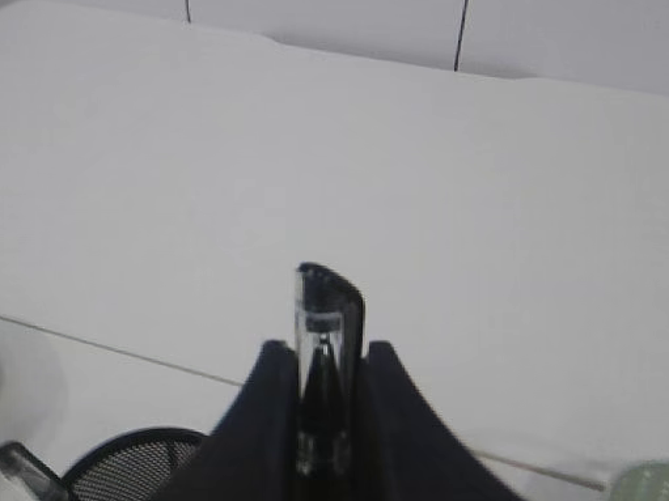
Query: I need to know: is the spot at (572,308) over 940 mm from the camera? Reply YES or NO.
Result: NO
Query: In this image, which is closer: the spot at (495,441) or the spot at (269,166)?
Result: the spot at (495,441)
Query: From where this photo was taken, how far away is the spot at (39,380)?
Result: 439 mm
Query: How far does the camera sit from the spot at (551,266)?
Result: 542 mm
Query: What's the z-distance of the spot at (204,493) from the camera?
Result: 72 mm
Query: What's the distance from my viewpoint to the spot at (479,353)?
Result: 464 mm
